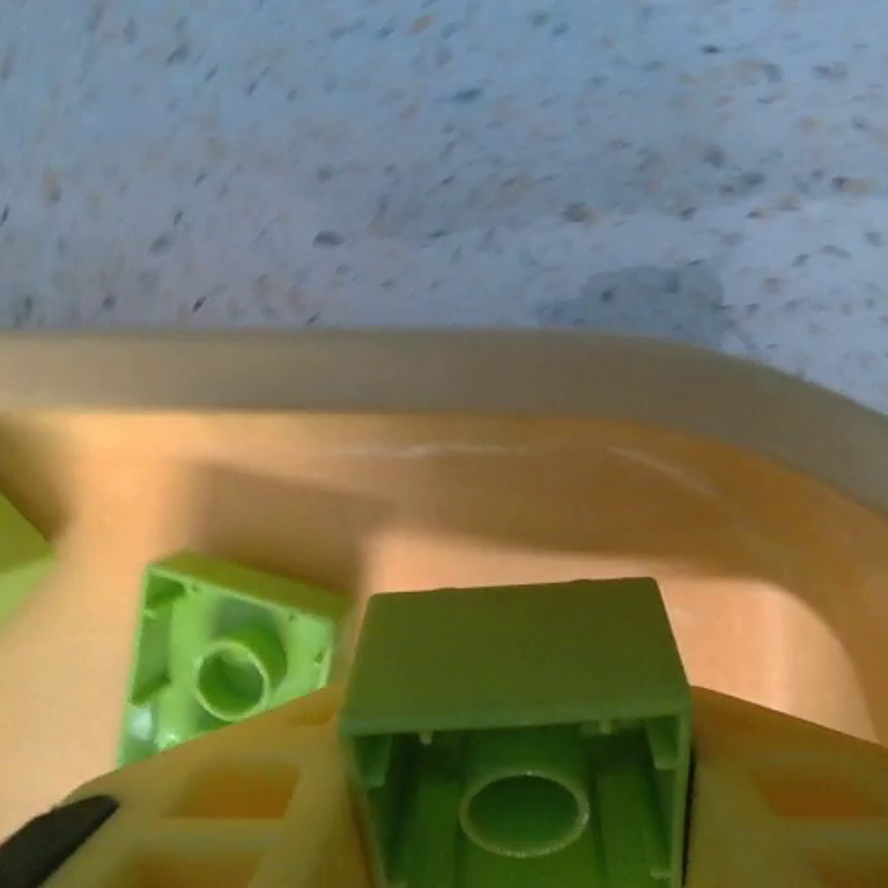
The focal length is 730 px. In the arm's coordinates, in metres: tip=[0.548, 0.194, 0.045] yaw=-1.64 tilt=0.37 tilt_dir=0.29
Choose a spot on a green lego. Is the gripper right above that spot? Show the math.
Green lego: pixel (467, 768)
Going straight down, the gripper lands at: (527, 720)
Gap right in the picture ≈ -0.004 m
Gap up in the picture ≈ 0.004 m
Picture right, in the arm's axes = (cos(yaw), sin(yaw)) = (cos(-1.64), sin(-1.64)) = (-0.069, -0.998)
Picture up, in the arm's axes = (-sin(yaw), cos(yaw)) = (0.998, -0.069)
Move = gap right × picture right + gap up × picture up = -0.004 × (-0.069, -0.998) + 0.004 × (0.998, -0.069) = (0.004, 0.004) m
New position = tip + move = (0.548, 0.194) + (0.004, 0.004) = (0.552, 0.198) m
Length of the move = √(0.004² + 0.004²) = 0.006 m
Lined up (within 0.02 m)? 0.006 < 0.02, so yes
